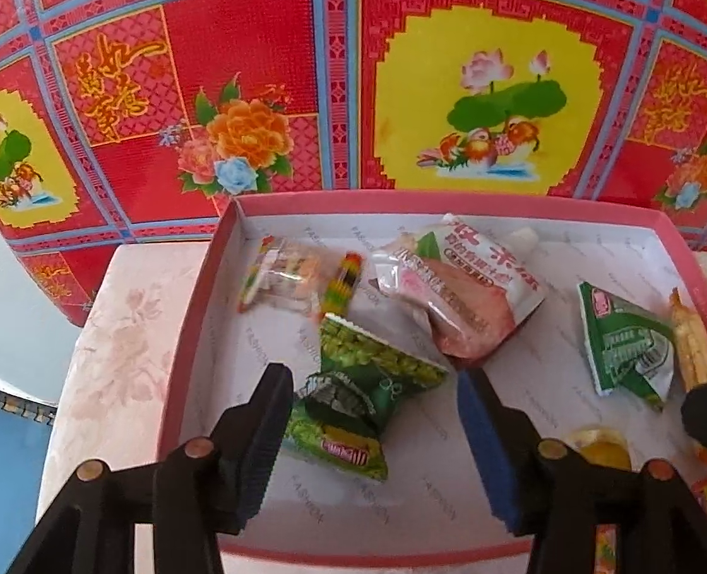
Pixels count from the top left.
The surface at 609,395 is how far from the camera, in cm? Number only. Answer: 15.6
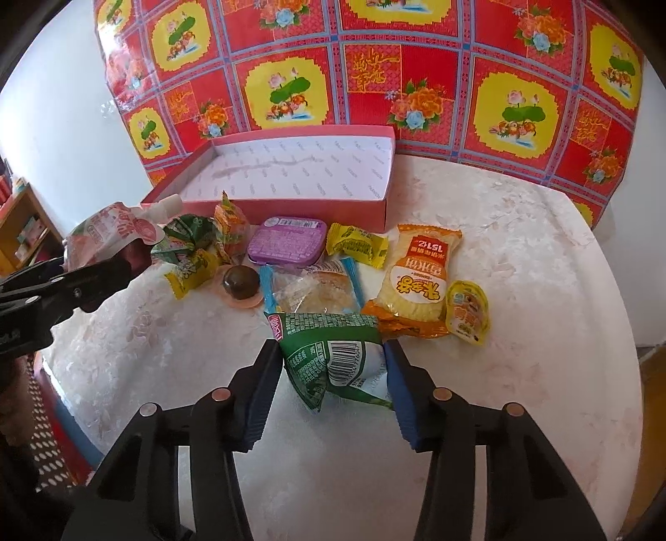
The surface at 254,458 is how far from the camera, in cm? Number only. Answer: 10.6
